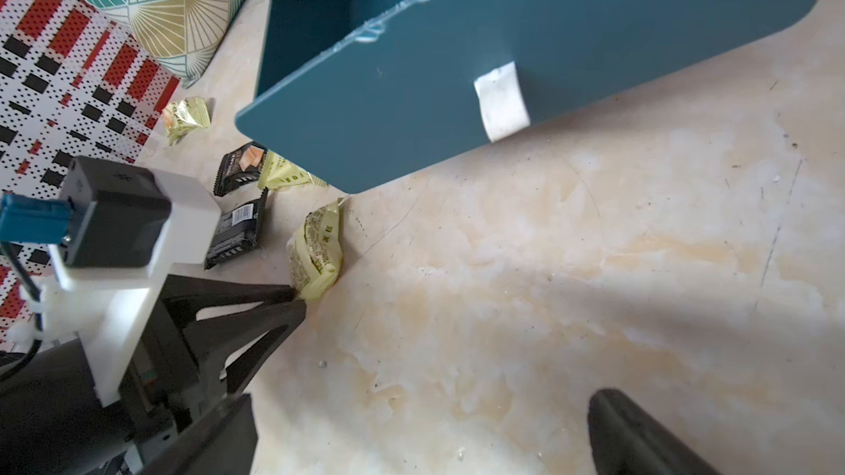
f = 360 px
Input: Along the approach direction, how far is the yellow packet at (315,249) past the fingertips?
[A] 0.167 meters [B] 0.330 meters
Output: A
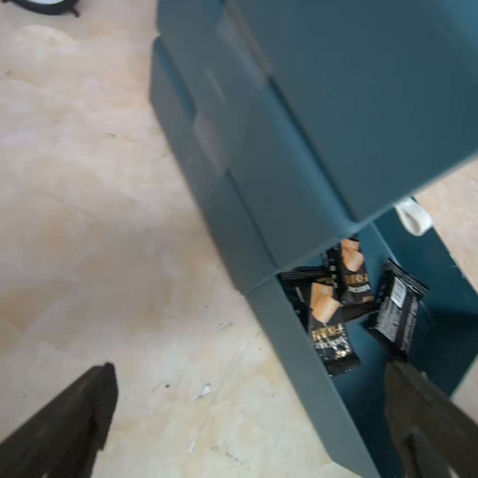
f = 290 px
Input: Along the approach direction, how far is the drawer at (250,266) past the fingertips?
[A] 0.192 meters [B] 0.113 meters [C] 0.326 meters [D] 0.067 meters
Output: B
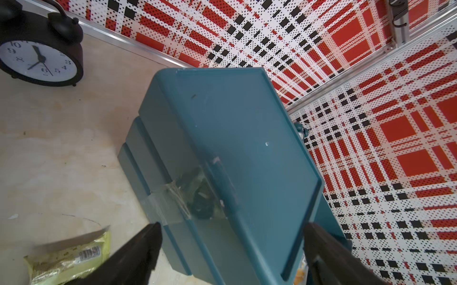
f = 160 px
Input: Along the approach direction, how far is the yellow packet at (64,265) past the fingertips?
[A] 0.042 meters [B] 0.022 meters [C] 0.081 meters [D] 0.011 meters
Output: A
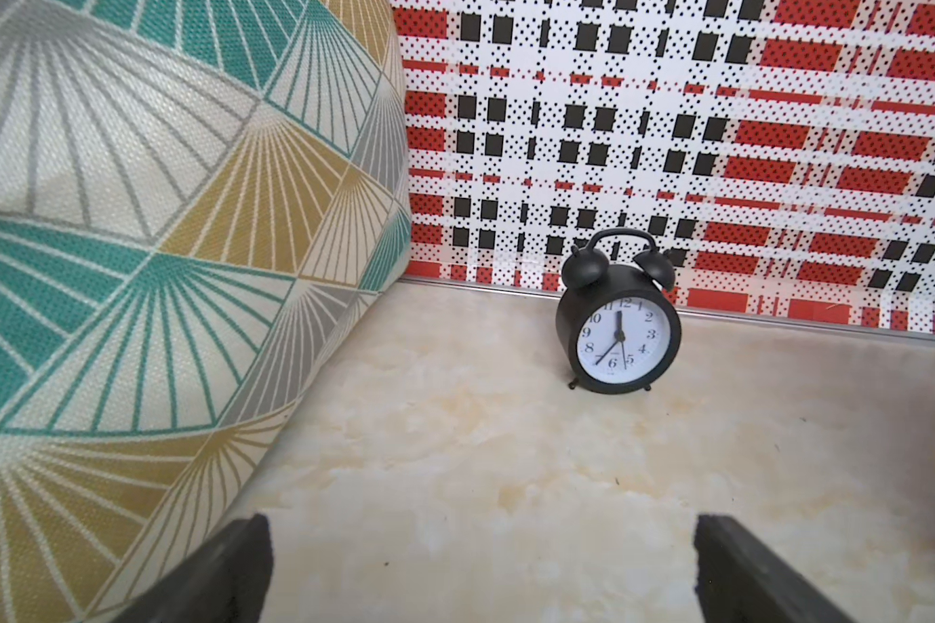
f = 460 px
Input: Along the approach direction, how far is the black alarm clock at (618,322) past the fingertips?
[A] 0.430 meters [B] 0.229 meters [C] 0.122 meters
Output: B
